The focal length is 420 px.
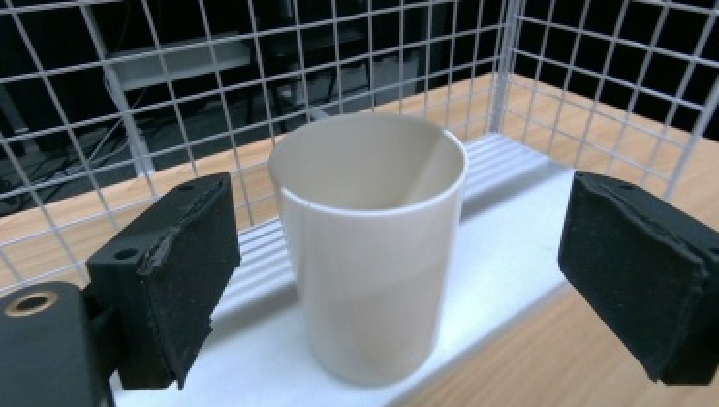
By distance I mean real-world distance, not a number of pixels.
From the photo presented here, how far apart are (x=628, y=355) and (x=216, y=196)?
0.745ft

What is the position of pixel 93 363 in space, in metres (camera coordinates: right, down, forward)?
(-0.033, 0.020, 0.053)

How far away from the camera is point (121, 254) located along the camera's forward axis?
0.220 feet

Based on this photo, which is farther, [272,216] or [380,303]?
[272,216]

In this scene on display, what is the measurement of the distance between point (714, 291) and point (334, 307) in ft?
0.38

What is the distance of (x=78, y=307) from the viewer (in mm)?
62

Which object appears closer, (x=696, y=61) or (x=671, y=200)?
(x=696, y=61)

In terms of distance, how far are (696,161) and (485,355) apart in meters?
0.29

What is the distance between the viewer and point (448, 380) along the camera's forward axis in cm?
20.5

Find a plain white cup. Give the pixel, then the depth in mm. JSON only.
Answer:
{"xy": [369, 256], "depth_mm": 136}

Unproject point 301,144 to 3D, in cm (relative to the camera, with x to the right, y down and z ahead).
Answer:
(-2.3, -2.4, 17.1)

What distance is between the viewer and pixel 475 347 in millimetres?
207

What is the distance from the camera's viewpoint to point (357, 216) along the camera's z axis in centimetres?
12.7

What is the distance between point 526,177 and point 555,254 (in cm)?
8.4

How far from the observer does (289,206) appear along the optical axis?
137 mm

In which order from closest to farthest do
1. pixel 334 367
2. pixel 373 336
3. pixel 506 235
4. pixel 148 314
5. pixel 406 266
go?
pixel 148 314
pixel 406 266
pixel 373 336
pixel 334 367
pixel 506 235

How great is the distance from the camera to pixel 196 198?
84 millimetres

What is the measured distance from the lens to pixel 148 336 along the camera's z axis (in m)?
0.07
